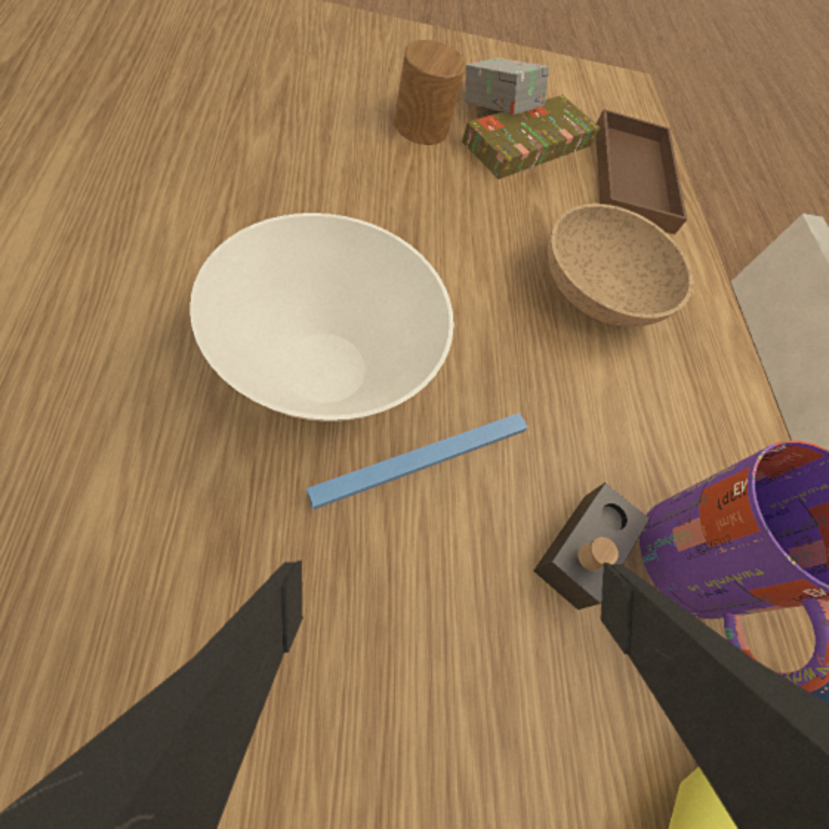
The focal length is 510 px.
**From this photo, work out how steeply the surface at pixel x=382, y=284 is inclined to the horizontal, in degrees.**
About 56°

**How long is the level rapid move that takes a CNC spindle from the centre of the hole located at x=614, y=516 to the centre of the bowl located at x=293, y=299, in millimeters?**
About 212 mm

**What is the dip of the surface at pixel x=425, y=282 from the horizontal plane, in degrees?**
About 66°

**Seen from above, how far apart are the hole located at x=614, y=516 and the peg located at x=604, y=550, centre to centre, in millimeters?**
About 33 mm

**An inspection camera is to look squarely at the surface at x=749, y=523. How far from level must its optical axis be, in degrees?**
About 0°

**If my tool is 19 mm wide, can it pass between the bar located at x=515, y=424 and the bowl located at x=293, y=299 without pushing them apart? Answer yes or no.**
Yes

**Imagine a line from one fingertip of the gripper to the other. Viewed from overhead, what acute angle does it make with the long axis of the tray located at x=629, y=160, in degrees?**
About 82°

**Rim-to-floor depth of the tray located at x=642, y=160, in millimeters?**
About 16 mm

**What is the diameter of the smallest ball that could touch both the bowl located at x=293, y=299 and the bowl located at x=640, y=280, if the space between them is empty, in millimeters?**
About 118 mm

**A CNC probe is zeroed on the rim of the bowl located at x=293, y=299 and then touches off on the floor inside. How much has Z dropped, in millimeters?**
About 67 mm

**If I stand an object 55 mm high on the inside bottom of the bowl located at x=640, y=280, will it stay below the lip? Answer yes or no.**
No

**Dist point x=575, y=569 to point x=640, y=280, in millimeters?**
About 278 mm

